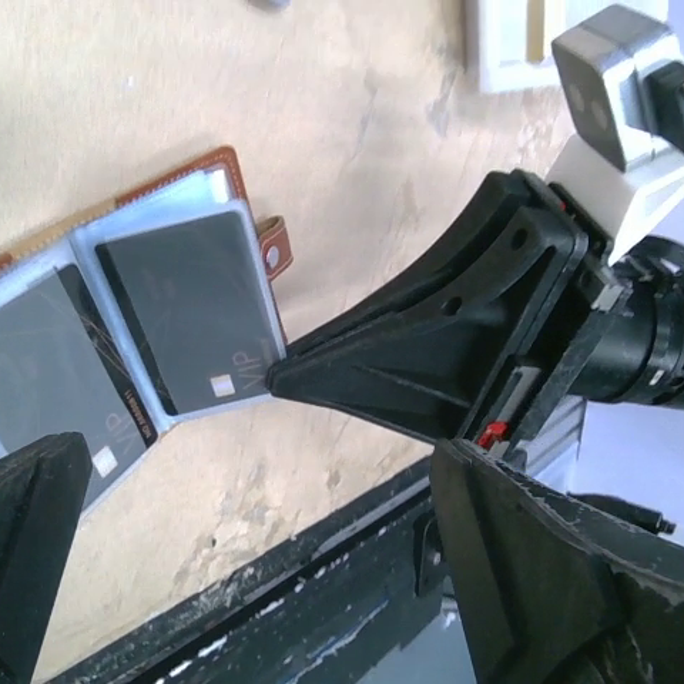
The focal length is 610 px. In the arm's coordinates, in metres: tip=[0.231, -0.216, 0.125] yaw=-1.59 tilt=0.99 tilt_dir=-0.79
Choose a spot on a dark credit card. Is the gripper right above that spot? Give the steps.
Dark credit card: at (181, 274)
Spot straight below the gripper: (56, 375)
Error right in the picture ≈ 0.043 m
Error up in the picture ≈ 0.034 m
Picture right, in the arm's axes = (cos(yaw), sin(yaw)) = (cos(-1.59), sin(-1.59)) = (-0.019, -1.000)
Picture up, in the arm's axes = (-sin(yaw), cos(yaw)) = (1.000, -0.019)
Move = error right · picture right + error up · picture up = 0.043 · (-0.019, -1.000) + 0.034 · (1.000, -0.019) = (0.033, -0.044) m
New position = tip + move = (0.231, -0.216) + (0.033, -0.044) = (0.264, -0.260) m
Length of the move = √(0.033² + (-0.044)²) = 0.055 m
Lined up (within 0.02 m)? 0.055 ≥ 0.02, so no
